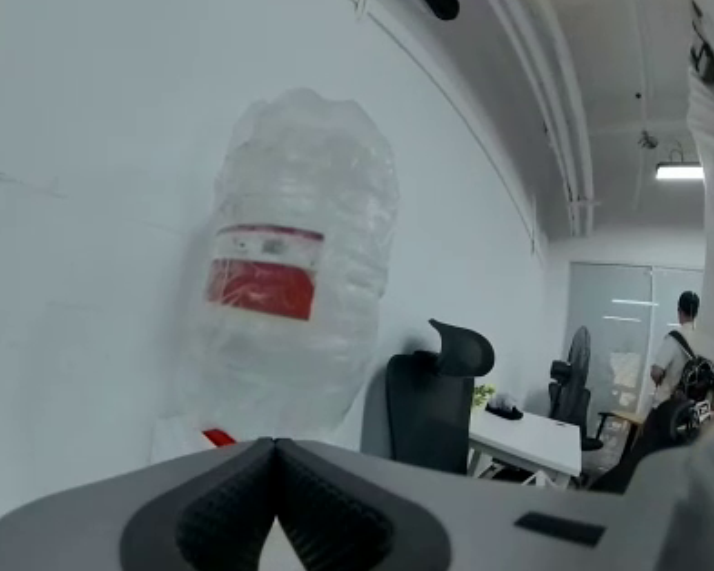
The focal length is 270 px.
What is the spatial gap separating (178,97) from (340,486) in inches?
23.33

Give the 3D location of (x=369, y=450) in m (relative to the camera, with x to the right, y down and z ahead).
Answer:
(0.062, 0.499, 0.777)

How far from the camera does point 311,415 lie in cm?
30.9

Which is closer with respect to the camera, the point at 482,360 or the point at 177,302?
the point at 177,302

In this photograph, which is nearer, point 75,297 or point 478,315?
point 75,297

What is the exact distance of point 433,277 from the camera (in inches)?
40.87

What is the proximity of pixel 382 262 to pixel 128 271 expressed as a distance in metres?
0.381

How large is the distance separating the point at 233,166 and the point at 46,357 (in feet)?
1.296

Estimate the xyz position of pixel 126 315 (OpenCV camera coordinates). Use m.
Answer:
(-0.349, 0.042, 0.320)

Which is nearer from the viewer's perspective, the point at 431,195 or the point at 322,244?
the point at 322,244

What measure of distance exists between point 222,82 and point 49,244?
44.3 centimetres

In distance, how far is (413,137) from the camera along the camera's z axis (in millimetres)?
947

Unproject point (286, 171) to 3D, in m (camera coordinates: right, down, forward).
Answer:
(-0.074, -0.130, 0.293)

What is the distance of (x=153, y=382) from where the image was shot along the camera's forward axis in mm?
348

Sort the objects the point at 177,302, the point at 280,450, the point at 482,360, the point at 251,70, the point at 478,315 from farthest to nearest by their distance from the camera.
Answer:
the point at 478,315 > the point at 482,360 > the point at 251,70 > the point at 177,302 > the point at 280,450

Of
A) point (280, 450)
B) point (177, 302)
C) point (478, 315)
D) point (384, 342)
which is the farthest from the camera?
point (478, 315)

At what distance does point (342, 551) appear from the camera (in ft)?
0.209

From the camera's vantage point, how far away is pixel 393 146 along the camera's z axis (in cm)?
85.1

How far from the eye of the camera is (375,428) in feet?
2.566

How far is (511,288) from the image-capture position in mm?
1983

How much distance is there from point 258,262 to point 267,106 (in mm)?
201

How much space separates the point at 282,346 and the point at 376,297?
0.146 meters

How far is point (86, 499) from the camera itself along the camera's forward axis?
0.035 meters
